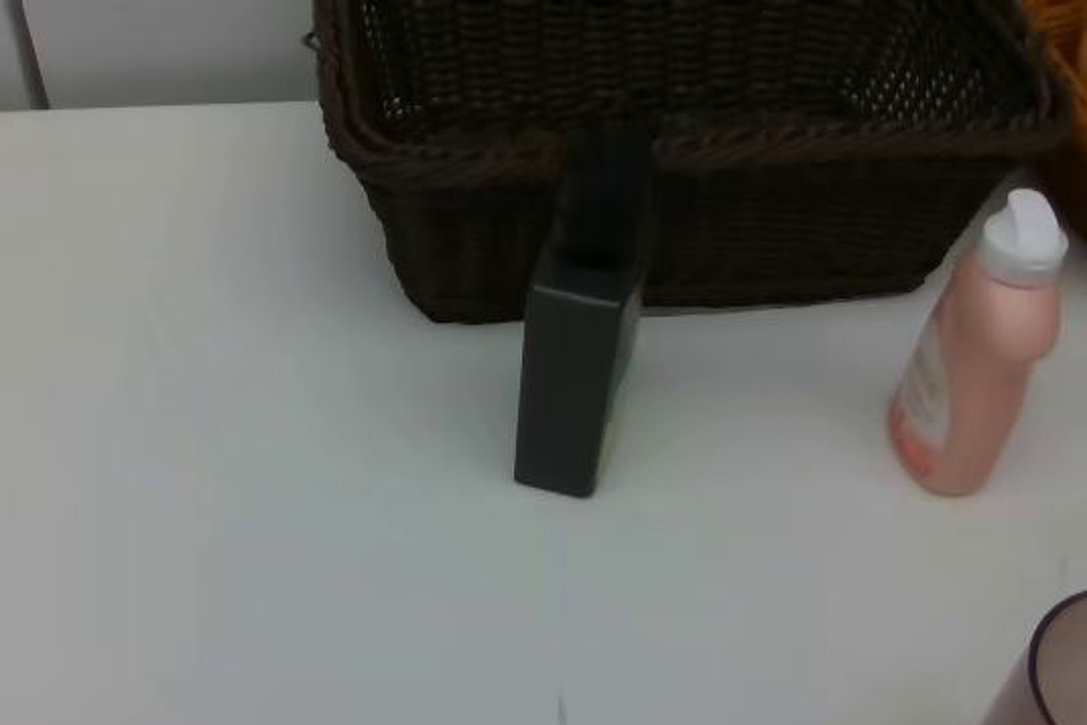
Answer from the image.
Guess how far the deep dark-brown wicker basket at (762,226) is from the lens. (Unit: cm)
51 cm
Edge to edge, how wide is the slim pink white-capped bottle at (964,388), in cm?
4 cm
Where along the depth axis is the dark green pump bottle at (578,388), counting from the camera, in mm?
436 mm
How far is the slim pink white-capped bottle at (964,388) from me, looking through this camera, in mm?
452 mm
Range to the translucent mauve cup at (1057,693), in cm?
34 cm
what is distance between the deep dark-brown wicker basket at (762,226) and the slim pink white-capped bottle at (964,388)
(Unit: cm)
11 cm
